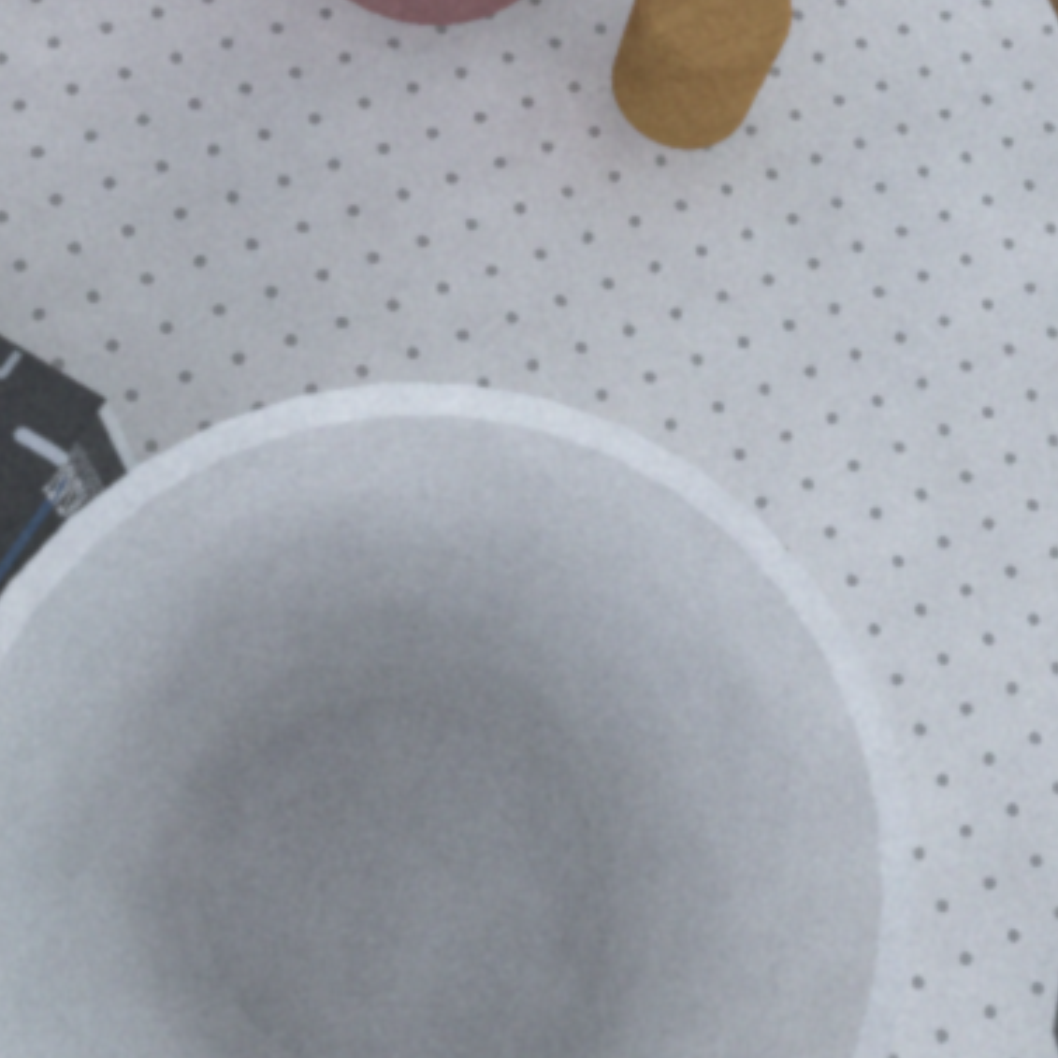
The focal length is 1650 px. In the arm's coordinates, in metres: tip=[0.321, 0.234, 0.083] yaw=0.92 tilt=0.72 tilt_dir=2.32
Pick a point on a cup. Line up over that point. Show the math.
Cup: at (408, 815)
Where the gripper would land if lowered straight down: (357, 901)
Offset right in the picture ≈ 0.007 m
Offset up in the picture ≈ 0.013 m
Picture right, in the arm's axes = (cos(yaw), sin(yaw)) = (cos(0.92), sin(0.92)) = (0.606, 0.796)
Picture up, in the arm's axes = (-sin(yaw), cos(yaw)) = (-0.796, 0.606)
Move = offset right × picture right + offset up × picture up = 0.007 × (0.606, 0.796) + 0.013 × (-0.796, 0.606) = (-0.006, 0.013) m
Target = tip + move = (0.321, 0.234) + (-0.006, 0.013) = (0.315, 0.247) m
Distance to move = √((-0.006)² + 0.013²) = 0.014 m
Lined up already (within 0.02 m)? 0.014 < 0.02, so yes
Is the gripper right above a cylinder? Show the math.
Cylinder: at (700, 40)
Where the gripper would land if lowered straight down: (357, 901)
Offset right in the picture ≈ 0.046 m
Offset up in the picture ≈ 0.131 m
Picture right, in the arm's axes = (cos(yaw), sin(yaw)) = (cos(0.92), sin(0.92)) = (0.606, 0.796)
Picture up, in the arm's axes = (-sin(yaw), cos(yaw)) = (-0.796, 0.606)
Move = offset right × picture right + offset up × picture up = 0.046 × (0.606, 0.796) + 0.131 × (-0.796, 0.606) = (-0.076, 0.116) m
Target = tip + move = (0.321, 0.234) + (-0.076, 0.116) = (0.245, 0.350) m
Distance to move = √((-0.076)² + 0.116²) = 0.139 m
Lined up (within 0.02 m)? 0.139 ≥ 0.02, so no
